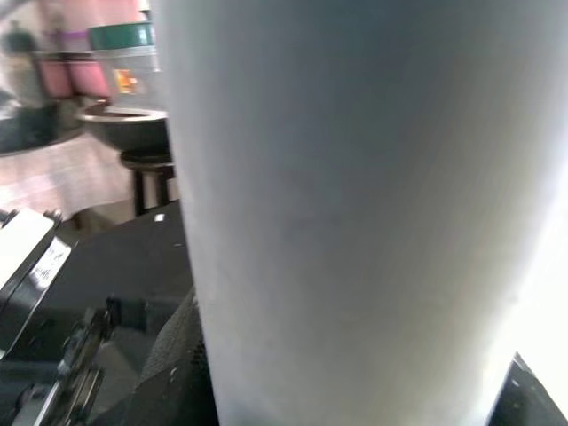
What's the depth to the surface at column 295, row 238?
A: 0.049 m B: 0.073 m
A
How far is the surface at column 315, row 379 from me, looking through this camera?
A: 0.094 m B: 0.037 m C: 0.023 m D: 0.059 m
D
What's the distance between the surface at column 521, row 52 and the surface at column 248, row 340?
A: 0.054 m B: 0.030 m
A
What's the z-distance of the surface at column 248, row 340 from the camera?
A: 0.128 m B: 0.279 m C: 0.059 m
C
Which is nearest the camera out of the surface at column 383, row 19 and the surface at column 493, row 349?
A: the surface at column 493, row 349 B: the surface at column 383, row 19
B
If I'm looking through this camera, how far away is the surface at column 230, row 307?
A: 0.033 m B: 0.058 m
B
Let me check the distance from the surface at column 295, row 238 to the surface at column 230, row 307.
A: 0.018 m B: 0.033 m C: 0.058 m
A
